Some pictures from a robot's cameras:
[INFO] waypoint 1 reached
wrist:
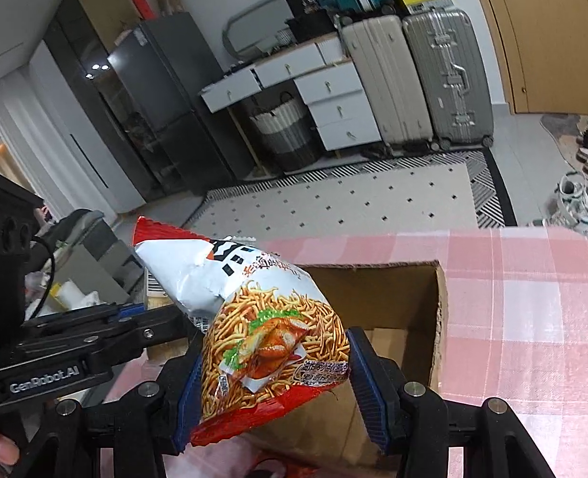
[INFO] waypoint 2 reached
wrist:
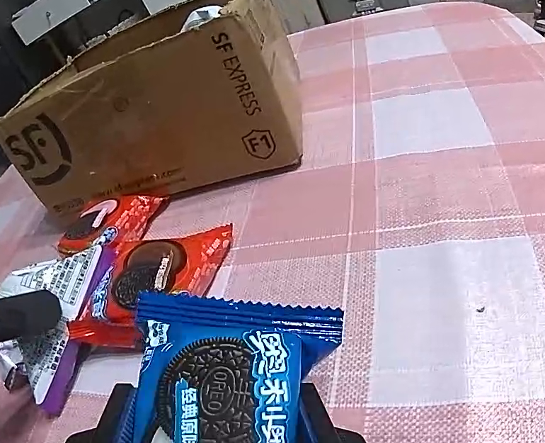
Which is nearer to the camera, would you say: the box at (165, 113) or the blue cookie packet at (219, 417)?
The blue cookie packet is closer.
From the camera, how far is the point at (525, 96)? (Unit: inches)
Its depth is about 11 inches.
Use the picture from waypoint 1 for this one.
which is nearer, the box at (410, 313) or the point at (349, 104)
I'd say the box at (410, 313).
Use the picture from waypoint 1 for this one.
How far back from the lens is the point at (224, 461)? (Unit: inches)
It's roughly 10 inches from the lens.
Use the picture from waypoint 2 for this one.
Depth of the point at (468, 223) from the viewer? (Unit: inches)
It's about 8 inches away.
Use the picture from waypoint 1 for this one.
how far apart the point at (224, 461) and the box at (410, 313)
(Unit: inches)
Best guess: 11 inches.
